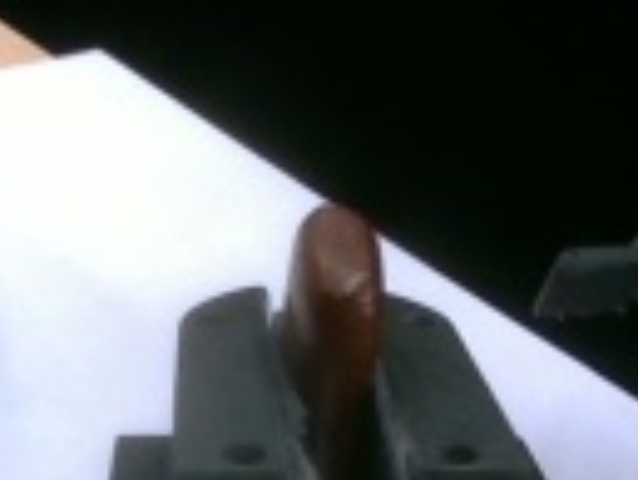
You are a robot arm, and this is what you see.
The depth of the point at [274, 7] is 4 feet.
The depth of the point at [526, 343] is 2 feet.
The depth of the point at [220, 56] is 4 feet.
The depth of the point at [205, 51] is 4 feet.
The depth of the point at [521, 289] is 4 feet.
